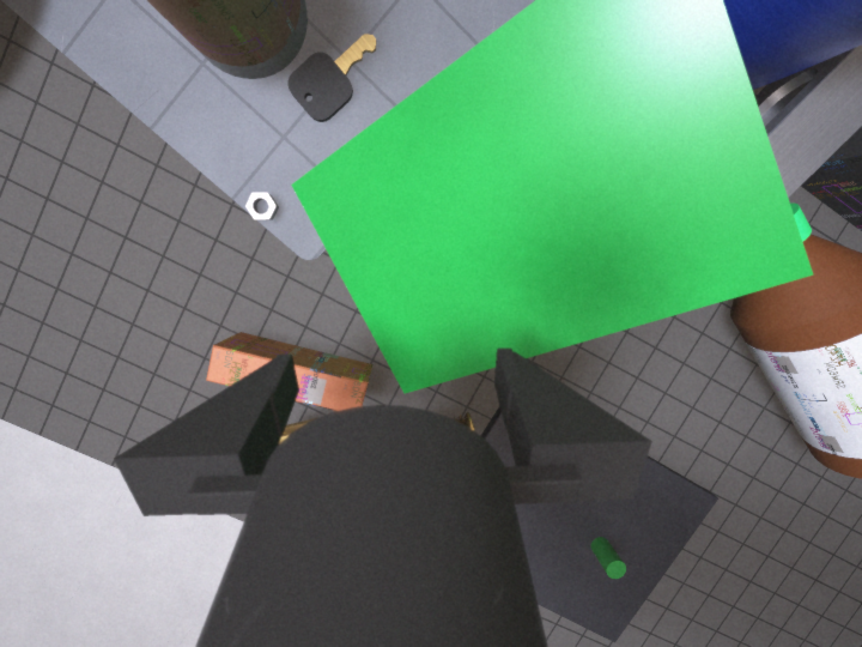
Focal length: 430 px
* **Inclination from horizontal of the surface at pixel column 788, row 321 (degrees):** 60
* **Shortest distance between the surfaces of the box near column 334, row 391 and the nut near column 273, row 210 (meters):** 0.061
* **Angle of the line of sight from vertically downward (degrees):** 10
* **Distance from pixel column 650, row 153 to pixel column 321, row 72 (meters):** 0.159
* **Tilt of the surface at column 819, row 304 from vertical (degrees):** 46
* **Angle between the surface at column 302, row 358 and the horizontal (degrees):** 90
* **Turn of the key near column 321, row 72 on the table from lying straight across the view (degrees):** 41
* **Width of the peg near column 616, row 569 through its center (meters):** 0.011
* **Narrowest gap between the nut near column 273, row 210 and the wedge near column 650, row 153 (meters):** 0.011
